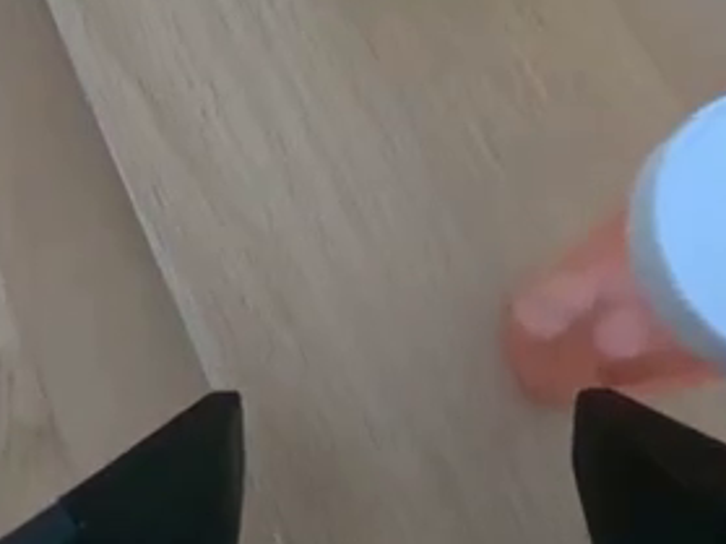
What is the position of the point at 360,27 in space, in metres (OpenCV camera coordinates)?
(-0.001, -0.041, 0.141)

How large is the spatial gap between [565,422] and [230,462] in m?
0.06

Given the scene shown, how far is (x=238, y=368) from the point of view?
12.5cm

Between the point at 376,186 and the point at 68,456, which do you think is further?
the point at 68,456

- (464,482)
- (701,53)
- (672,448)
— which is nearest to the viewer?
(672,448)

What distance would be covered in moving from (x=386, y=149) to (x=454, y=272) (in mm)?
23

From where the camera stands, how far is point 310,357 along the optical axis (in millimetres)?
126

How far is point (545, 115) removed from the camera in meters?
0.14

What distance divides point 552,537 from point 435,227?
0.163 ft

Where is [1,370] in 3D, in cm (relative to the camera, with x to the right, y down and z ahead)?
(-7.0, 1.9, 15.8)

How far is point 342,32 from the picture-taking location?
140 millimetres

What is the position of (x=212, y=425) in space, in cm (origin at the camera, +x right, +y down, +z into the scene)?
(-1.7, 1.7, 9.0)

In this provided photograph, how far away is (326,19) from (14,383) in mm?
89

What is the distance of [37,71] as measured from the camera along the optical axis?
0.17m

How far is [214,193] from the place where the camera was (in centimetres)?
13.1

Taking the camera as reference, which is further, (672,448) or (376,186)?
(376,186)

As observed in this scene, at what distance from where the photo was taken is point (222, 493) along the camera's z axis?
8.8cm

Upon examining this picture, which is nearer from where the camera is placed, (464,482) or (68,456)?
(464,482)

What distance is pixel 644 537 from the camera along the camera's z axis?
0.287ft

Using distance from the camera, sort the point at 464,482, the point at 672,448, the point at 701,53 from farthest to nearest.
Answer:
the point at 701,53, the point at 464,482, the point at 672,448

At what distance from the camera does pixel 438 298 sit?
0.425ft

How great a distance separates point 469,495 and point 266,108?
0.07 m

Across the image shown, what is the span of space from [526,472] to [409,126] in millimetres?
57
